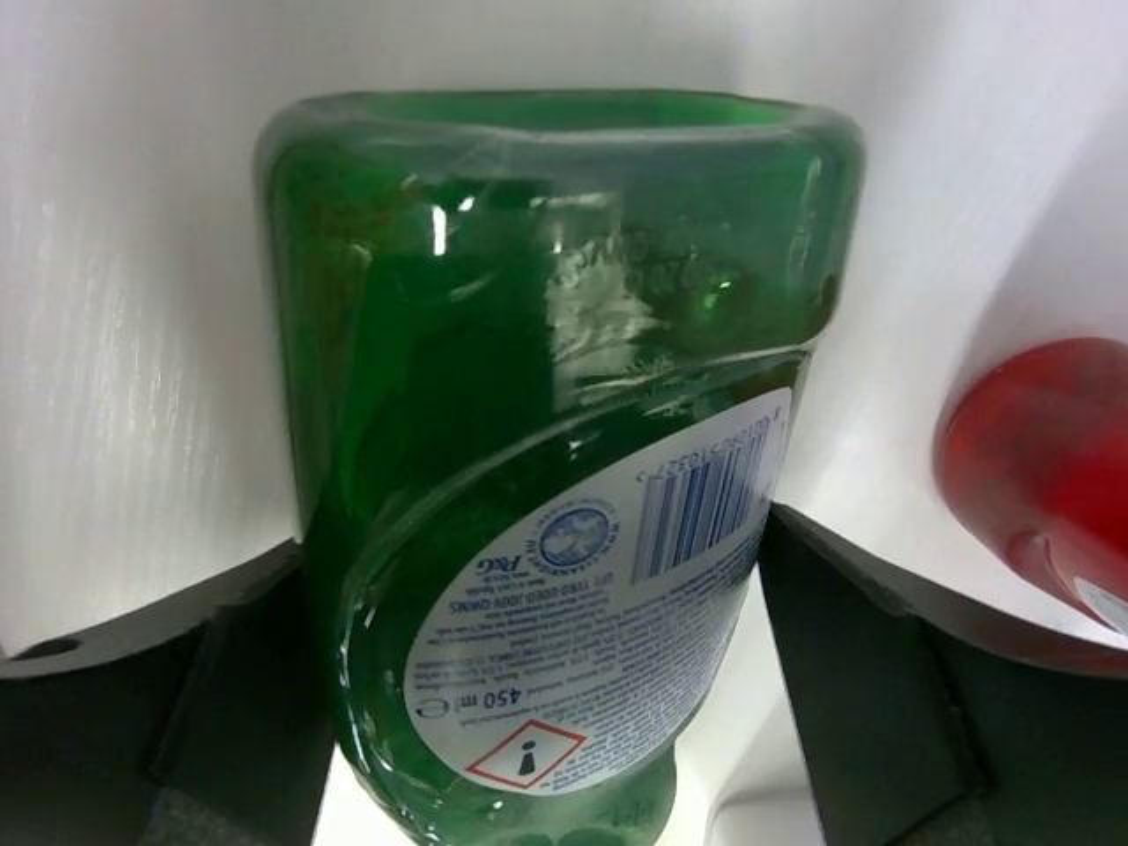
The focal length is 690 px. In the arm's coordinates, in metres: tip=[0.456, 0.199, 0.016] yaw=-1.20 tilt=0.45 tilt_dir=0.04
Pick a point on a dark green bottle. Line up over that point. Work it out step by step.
Dark green bottle: pixel (529, 335)
Spot straight below the gripper: (562, 520)
Error right in the picture ≈ -0.010 m
Error up in the picture ≈ 0.057 m
Picture right, in the arm's axes = (cos(yaw), sin(yaw)) = (cos(-1.20), sin(-1.20)) = (0.362, -0.932)
Picture up, in the arm's axes = (-sin(yaw), cos(yaw)) = (0.932, 0.362)
Move = error right × picture right + error up × picture up = -0.010 × (0.362, -0.932) + 0.057 × (0.932, 0.362) = (0.050, 0.030) m
New position = tip + move = (0.456, 0.199) + (0.050, 0.030) = (0.506, 0.229) m
Distance to move = √(0.050² + 0.030²) = 0.058 m
Lined up already (within 0.02 m)? 0.058 ≥ 0.02, so no
